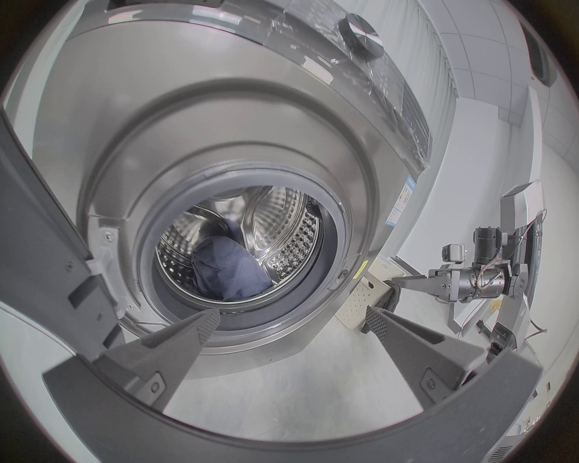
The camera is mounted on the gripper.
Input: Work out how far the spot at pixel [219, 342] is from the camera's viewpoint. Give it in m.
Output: Roughly 0.259 m
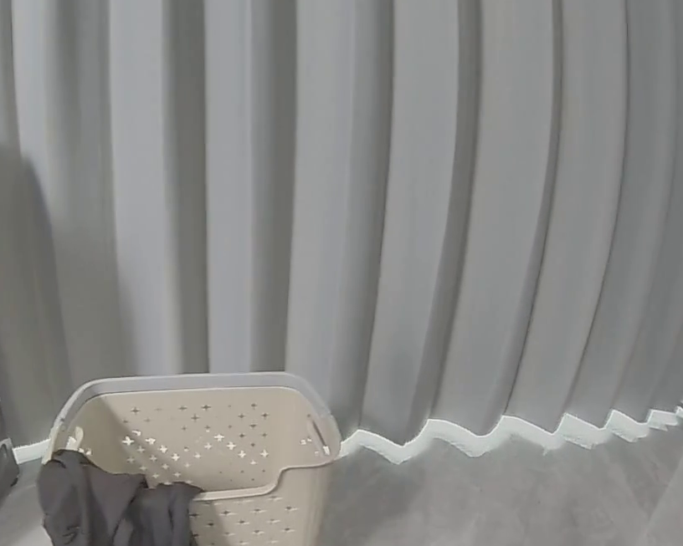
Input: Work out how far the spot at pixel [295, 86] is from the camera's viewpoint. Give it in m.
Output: Roughly 0.900 m
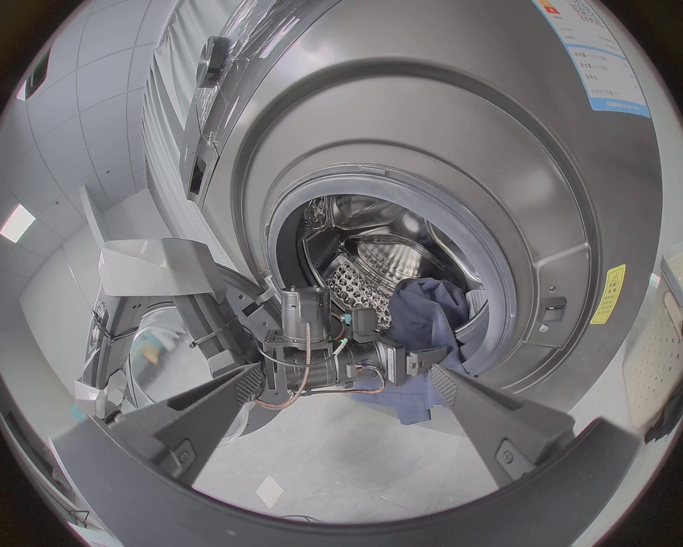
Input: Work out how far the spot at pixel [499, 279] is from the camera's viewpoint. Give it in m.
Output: Roughly 0.108 m
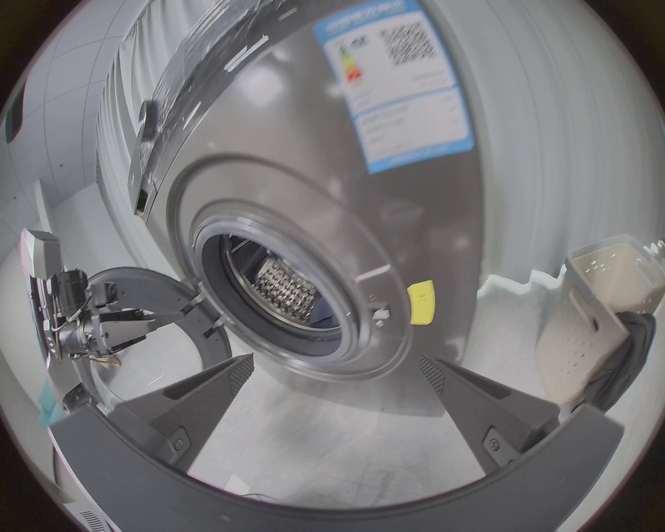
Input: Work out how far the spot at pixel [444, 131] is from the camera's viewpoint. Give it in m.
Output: Roughly 0.078 m
